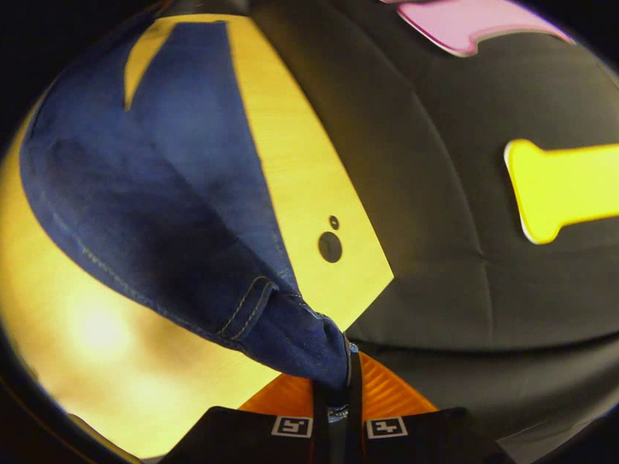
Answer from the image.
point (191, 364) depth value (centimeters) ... 19
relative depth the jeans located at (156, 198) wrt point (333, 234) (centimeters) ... -20
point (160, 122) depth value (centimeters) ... 22
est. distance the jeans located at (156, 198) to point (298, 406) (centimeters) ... 24
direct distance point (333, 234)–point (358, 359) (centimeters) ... 31
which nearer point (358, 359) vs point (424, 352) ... point (358, 359)
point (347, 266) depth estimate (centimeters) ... 41
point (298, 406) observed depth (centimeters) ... 7
